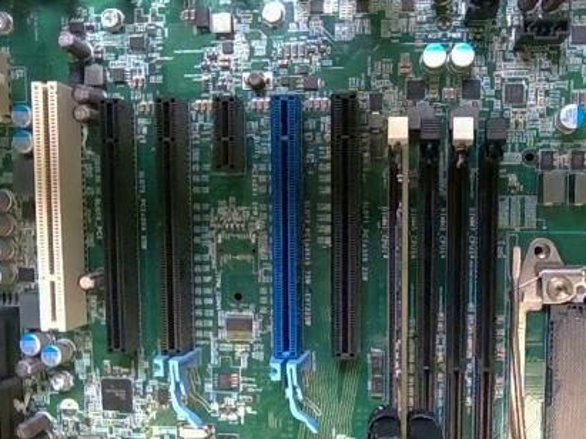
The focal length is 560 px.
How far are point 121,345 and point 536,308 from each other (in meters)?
0.146

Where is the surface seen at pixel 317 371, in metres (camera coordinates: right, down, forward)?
(0.009, 0.055, 0.200)

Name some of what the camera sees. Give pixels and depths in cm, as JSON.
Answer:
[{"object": "green board", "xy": [257, 347], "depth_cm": 20.4}]

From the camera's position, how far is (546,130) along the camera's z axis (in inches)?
7.32

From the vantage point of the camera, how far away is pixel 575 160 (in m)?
0.183

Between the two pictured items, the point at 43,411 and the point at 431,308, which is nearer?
the point at 431,308

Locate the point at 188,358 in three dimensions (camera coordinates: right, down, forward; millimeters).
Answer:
(-37, 50, 201)

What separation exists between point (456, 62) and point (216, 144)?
8.6 cm

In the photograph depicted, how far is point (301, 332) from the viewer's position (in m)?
0.200

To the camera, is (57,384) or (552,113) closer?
(552,113)

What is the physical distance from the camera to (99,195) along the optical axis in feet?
0.704

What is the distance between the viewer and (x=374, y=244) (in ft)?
0.644

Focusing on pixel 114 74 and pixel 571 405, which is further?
pixel 114 74

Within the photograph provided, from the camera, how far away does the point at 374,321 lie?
196 millimetres

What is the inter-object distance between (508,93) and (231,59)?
0.319 feet

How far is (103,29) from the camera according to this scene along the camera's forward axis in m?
0.215

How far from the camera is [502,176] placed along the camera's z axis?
0.189 m

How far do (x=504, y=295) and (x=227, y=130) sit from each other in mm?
112
